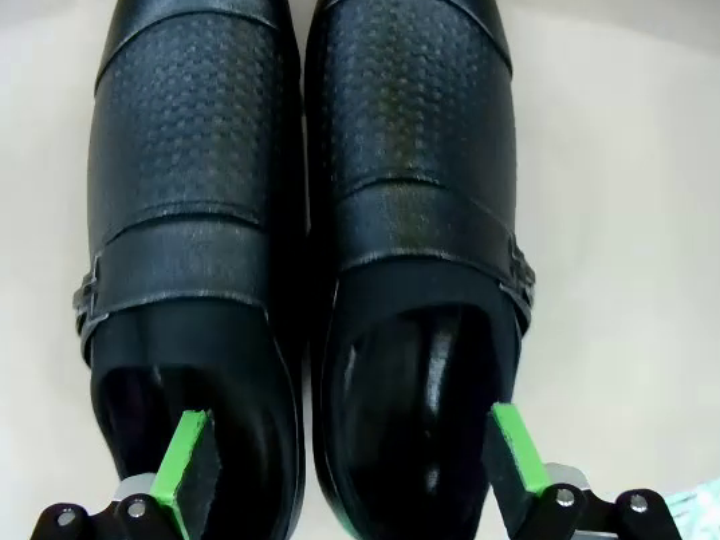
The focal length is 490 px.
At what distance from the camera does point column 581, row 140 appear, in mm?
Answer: The depth is 224 millimetres.
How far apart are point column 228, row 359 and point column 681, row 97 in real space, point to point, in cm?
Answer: Close to 27.5 centimetres.
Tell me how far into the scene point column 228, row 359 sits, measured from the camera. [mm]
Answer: I'd estimate 120 millimetres.
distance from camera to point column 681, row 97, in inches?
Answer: Roughly 8.9 inches.
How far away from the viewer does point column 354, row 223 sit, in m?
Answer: Somewhere near 0.143 metres.
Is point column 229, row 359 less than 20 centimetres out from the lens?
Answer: Yes.
